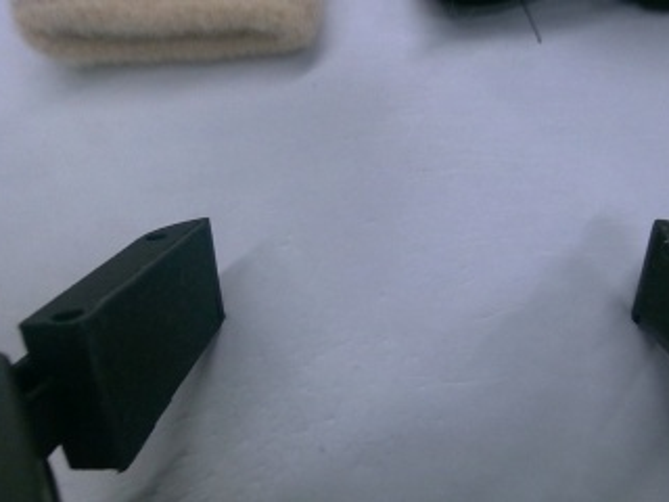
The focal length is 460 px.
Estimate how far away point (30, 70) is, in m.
0.12
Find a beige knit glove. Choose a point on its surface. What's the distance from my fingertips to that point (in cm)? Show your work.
Where the fingertips would meet: pixel (439, 259), depth ≈ 11.2 cm
Beige knit glove: pixel (90, 32), depth ≈ 10.9 cm
Ahead = object depth - fingertip depth = 10.9 - 11.2 = -0.3 cm
Right of the fingertips ≈ -8.5 cm
Down from the fingertips ≈ -5.5 cm
Total distance = sqrt(ahead^2 + right^2 + down^2) = sqrt((-0.3)^2 + (-8.5)^2 + (-5.5)^2) = 10.1 cm
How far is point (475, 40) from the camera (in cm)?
13.2
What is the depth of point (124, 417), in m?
0.06
